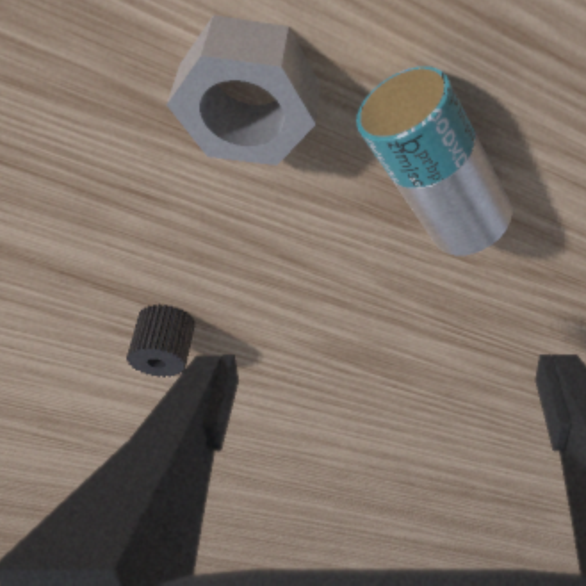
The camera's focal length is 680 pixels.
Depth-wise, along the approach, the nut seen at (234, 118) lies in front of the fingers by 7.3 cm.
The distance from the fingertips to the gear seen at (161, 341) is 14.8 cm.
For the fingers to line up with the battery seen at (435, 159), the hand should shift 1.2 cm to the right.
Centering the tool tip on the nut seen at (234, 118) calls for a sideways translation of 4.1 cm to the left.
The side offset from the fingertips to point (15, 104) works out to 10.4 cm to the left.
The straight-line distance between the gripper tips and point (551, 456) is 27.3 cm.
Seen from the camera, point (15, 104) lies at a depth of 19.2 cm.
